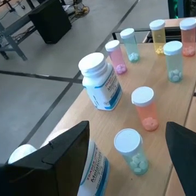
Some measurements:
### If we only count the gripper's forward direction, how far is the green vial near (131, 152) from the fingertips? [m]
approximately 0.04 m

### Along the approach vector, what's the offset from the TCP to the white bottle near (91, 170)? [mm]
approximately 42 mm

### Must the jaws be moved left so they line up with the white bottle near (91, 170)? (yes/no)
yes

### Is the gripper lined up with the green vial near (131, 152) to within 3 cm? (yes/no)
no

